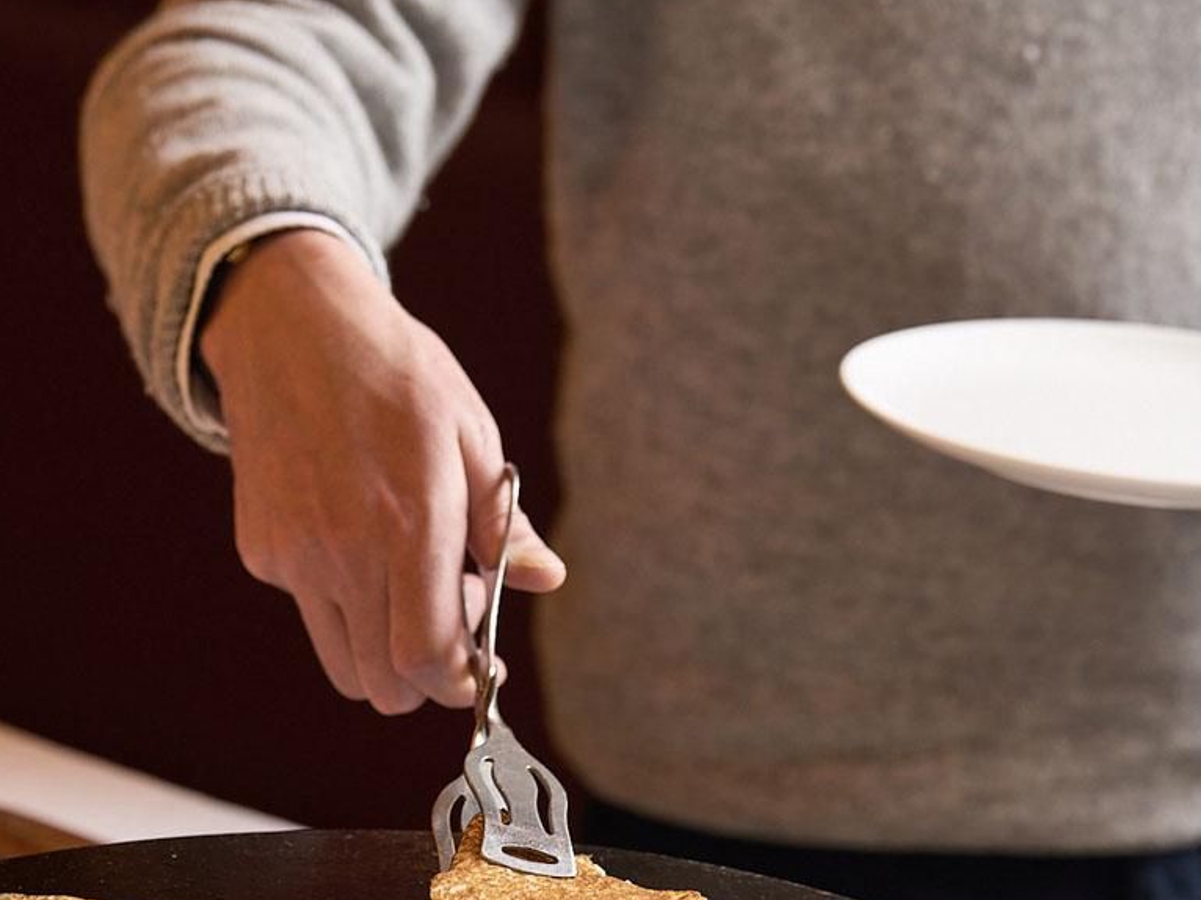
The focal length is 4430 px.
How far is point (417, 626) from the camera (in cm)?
140.0
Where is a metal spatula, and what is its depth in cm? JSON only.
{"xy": [504, 762], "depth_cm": 136.4}
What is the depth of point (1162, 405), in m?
1.624
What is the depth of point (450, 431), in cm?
141.1
